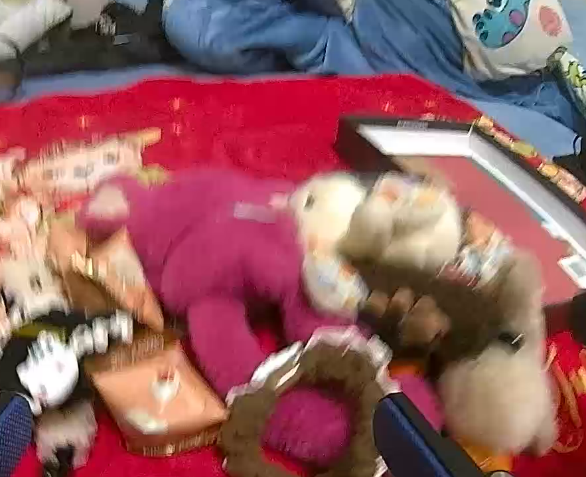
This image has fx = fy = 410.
How much distance separates the camera from the surface at [252, 377]?
(a) 96 millimetres (b) 148 millimetres
(b)
Give the depth of the surface at [352, 1] relative to the camera.
(a) 410 millimetres (b) 824 millimetres
(b)
Which one is deeper in the image, the surface at [38, 453] or the surface at [397, 10]?
(a) the surface at [38, 453] (b) the surface at [397, 10]
(b)
What's the depth of the surface at [17, 357] in this frame?
(a) 54 millimetres (b) 128 millimetres (c) 83 millimetres
(b)
What's the spatial distance between the surface at [38, 453] and the surface at [252, 377]?
(a) 21 millimetres (b) 46 millimetres (c) 98 millimetres
(c)
How far off is the surface at [194, 54] from the surface at [397, 10]?
(a) 240 millimetres (b) 53 millimetres (c) 508 millimetres (d) 113 millimetres
(c)
